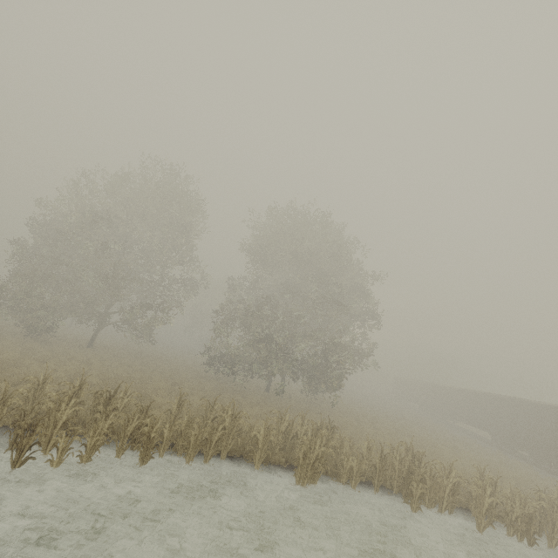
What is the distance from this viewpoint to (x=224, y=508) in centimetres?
779

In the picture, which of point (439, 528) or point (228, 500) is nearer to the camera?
point (228, 500)

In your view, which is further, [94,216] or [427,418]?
[427,418]

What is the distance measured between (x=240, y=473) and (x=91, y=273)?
2046cm

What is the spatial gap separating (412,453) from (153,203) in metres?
23.7

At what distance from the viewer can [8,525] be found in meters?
5.48

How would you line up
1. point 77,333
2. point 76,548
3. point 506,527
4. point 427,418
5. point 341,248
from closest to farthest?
point 76,548 → point 506,527 → point 341,248 → point 77,333 → point 427,418

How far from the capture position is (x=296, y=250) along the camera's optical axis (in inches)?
920

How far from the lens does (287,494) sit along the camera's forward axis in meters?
9.31

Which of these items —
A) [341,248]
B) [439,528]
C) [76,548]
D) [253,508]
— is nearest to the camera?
[76,548]

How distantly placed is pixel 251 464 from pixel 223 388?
11.7 meters

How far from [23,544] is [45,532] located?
0.41m

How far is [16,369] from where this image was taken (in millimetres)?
13297

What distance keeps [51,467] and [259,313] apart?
16.8 m

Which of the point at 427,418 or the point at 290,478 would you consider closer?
the point at 290,478

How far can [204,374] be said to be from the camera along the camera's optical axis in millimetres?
27422

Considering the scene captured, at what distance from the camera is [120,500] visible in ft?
23.1

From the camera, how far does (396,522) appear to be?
370 inches

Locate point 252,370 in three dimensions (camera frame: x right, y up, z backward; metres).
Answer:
(-2.05, -7.03, -21.52)

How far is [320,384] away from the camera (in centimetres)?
2267

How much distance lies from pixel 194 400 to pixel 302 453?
28.9 feet

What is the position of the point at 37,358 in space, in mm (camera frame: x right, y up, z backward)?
(-13866, -4588, -16047)

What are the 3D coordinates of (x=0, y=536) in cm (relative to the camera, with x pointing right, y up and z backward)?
(-521, -482, -521)
